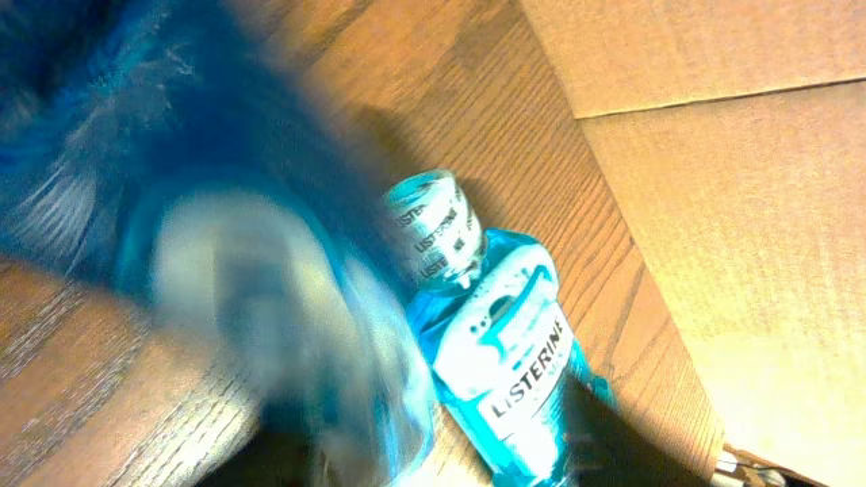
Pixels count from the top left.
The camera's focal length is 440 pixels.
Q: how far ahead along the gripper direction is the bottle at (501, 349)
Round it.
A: It's 2 inches.
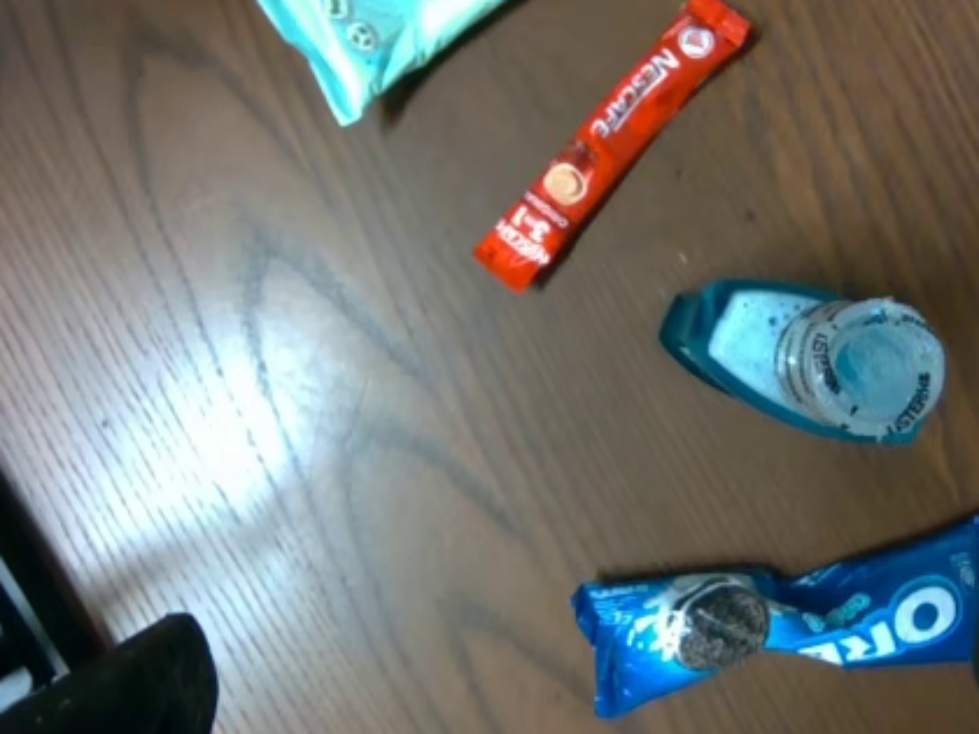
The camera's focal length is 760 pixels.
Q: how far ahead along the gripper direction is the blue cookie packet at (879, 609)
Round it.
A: It's 7 inches.
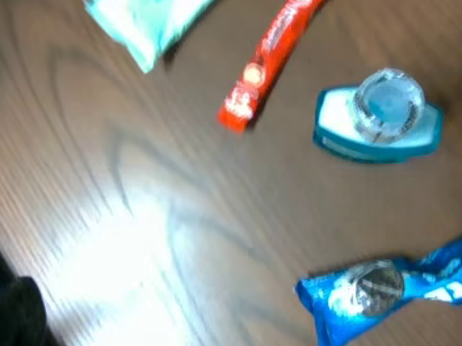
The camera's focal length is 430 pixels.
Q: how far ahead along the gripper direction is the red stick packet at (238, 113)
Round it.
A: It's 11 inches.
